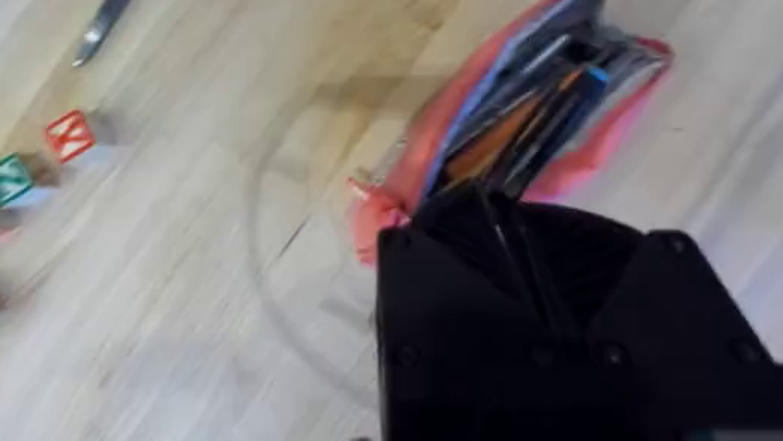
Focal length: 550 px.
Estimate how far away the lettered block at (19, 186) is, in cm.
39.7
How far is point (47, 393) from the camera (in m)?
0.410
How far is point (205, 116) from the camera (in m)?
0.415
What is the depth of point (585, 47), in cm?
36.3
